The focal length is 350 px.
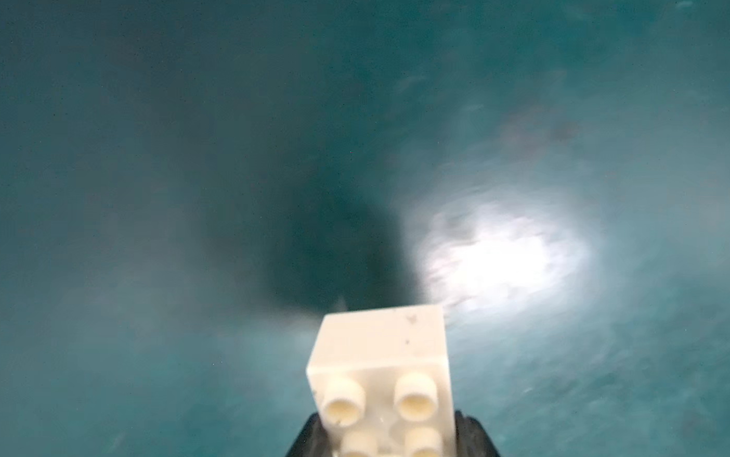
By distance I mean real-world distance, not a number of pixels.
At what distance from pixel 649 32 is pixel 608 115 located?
21mm

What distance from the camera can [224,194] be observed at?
104 millimetres

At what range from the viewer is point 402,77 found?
0.09 metres

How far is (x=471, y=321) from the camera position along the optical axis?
0.12 metres

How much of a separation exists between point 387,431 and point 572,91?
97 millimetres

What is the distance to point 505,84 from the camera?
93 millimetres

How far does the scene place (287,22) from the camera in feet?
0.29

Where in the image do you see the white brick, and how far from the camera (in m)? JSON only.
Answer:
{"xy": [382, 365], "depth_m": 0.076}

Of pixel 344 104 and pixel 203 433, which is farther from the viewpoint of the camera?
pixel 203 433

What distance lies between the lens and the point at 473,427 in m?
0.08

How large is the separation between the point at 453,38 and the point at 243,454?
0.15 m

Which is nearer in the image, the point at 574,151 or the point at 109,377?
the point at 574,151

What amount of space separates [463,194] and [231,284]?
0.250 feet

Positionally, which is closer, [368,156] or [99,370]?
[368,156]

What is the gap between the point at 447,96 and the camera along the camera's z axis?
9.4 centimetres

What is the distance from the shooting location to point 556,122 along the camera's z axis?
0.10 m

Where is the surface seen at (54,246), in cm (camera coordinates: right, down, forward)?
(-8.9, 0.5, 10.9)

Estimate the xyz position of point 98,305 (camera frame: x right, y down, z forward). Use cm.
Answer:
(-8.2, 2.3, 11.6)
